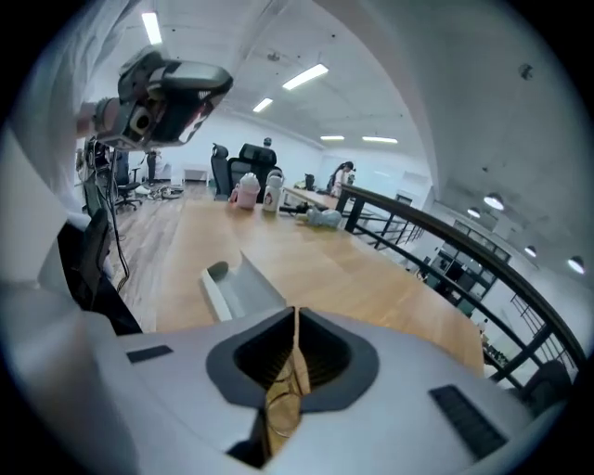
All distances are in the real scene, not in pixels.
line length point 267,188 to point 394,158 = 5312 millimeters
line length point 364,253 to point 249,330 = 588 millimeters
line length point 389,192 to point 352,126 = 2713 millimeters
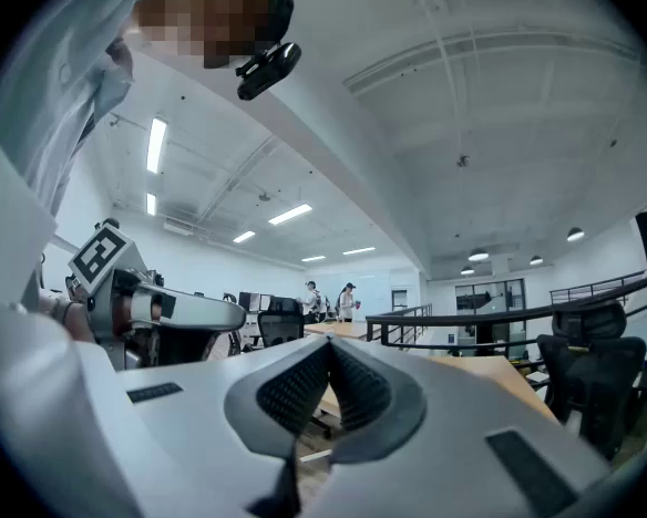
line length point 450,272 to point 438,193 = 3501 millimeters
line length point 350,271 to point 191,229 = 5502 millimeters
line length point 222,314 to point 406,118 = 2870 millimeters
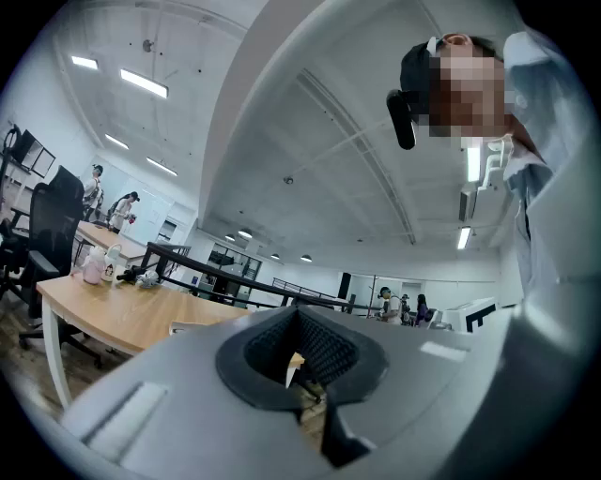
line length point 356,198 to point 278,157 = 2125 millimeters
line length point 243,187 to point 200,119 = 2274 millimeters
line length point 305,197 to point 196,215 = 4003 millimeters
